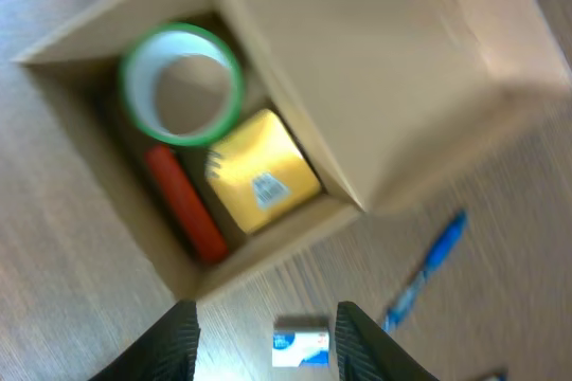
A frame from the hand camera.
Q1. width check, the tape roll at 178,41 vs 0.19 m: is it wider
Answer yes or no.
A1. No

